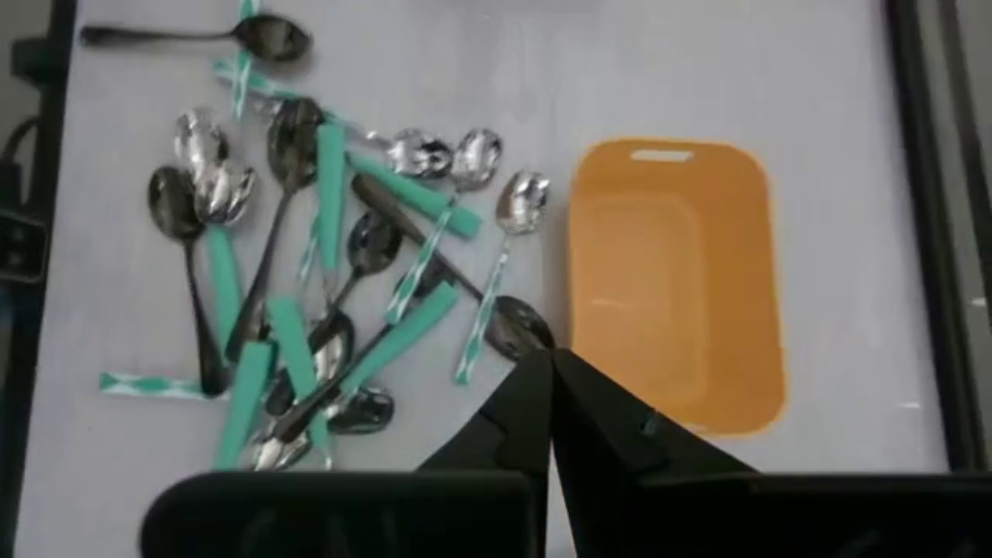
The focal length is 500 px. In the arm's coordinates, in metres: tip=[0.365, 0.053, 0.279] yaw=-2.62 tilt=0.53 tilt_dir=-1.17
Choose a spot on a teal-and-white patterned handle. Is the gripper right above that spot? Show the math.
Teal-and-white patterned handle: at (473, 347)
Where the gripper would land: (484, 366)
Offset right in the image ≈ -0.009 m
Offset up in the image ≈ 0.013 m
Image right, in the arm's axes = (cos(yaw), sin(yaw)) = (cos(-2.62), sin(-2.62)) = (-0.867, -0.498)
Image up, in the arm's axes = (-sin(yaw), cos(yaw)) = (0.498, -0.867)
Move = offset right * image right + offset up * image up = -0.009 * (-0.867, -0.498) + 0.013 * (0.498, -0.867) = (0.014, -0.007) m
Goal = tip + move = (0.365, 0.053) + (0.014, -0.007) = (0.379, 0.046) m
Length of the move = sqrt(0.014^2 + (-0.007)^2) = 0.016 m
Lined up (within 0.02 m)? 0.016 < 0.02, so yes
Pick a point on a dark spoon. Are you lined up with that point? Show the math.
Dark spoon: at (276, 41)
Where the gripper would land: (484, 366)
Offset right in the image ≈ -0.167 m
Offset up in the image ≈ 0.249 m
Image right, in the arm's axes = (cos(yaw), sin(yaw)) = (cos(-2.62), sin(-2.62)) = (-0.867, -0.498)
Image up, in the arm's axes = (-sin(yaw), cos(yaw)) = (0.498, -0.867)
Move = offset right * image right + offset up * image up = -0.167 * (-0.867, -0.498) + 0.249 * (0.498, -0.867) = (0.269, -0.133) m
Goal = tip + move = (0.365, 0.053) + (0.269, -0.133) = (0.634, -0.080) m
Length of the move = sqrt(0.269^2 + (-0.133)^2) = 0.300 m
Lined up (within 0.02 m)? 0.300 >= 0.02, so no
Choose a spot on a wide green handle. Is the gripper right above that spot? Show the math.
Wide green handle: at (414, 194)
Where the gripper would land: (484, 366)
Offset right in the image ≈ -0.056 m
Offset up in the image ≈ 0.131 m
Image right, in the arm's axes = (cos(yaw), sin(yaw)) = (cos(-2.62), sin(-2.62)) = (-0.867, -0.498)
Image up, in the arm's axes = (-sin(yaw), cos(yaw)) = (0.498, -0.867)
Move = offset right * image right + offset up * image up = -0.056 * (-0.867, -0.498) + 0.131 * (0.498, -0.867) = (0.114, -0.086) m
Goal = tip + move = (0.365, 0.053) + (0.114, -0.086) = (0.479, -0.033) m
Length of the move = sqrt(0.114^2 + (-0.086)^2) = 0.143 m
Lined up (within 0.02 m)? 0.143 >= 0.02, so no
